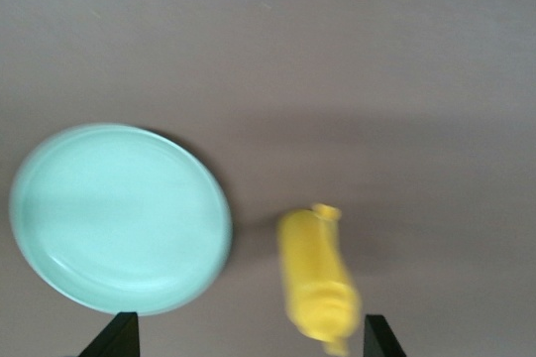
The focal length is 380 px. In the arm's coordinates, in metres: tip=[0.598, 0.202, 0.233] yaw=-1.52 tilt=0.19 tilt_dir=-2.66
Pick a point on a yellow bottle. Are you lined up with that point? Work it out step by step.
Yellow bottle: pixel (321, 295)
Going straight down, the gripper lands at: (248, 175)
Offset right in the picture ≈ 0.048 m
Offset up in the picture ≈ -0.051 m
Picture right, in the arm's axes = (cos(yaw), sin(yaw)) = (cos(-1.52), sin(-1.52)) = (0.051, -0.999)
Picture up, in the arm's axes = (-sin(yaw), cos(yaw)) = (0.999, 0.051)
Move = offset right × picture right + offset up × picture up = 0.048 × (0.051, -0.999) + (-0.051) × (0.999, 0.051) = (-0.049, -0.051) m
Goal = tip + move = (0.598, 0.202) + (-0.049, -0.051) = (0.549, 0.151) m
Distance to move = √((-0.049)² + (-0.051)²) = 0.071 m
Lined up (within 0.02 m)? 0.071 ≥ 0.02, so no
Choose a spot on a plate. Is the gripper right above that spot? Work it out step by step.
Plate: pixel (121, 220)
Going straight down, the gripper lands at: (248, 175)
Offset right in the picture ≈ -0.130 m
Offset up in the picture ≈ -0.041 m
Picture right, in the arm's axes = (cos(yaw), sin(yaw)) = (cos(-1.52), sin(-1.52)) = (0.051, -0.999)
Picture up, in the arm's axes = (-sin(yaw), cos(yaw)) = (0.999, 0.051)
Move = offset right × picture right + offset up × picture up = -0.130 × (0.051, -0.999) + (-0.041) × (0.999, 0.051) = (-0.048, 0.128) m
Goal = tip + move = (0.598, 0.202) + (-0.048, 0.128) = (0.550, 0.330) m
Distance to move = √((-0.048)² + 0.128²) = 0.137 m
Lined up (within 0.02 m)? 0.137 ≥ 0.02, so no
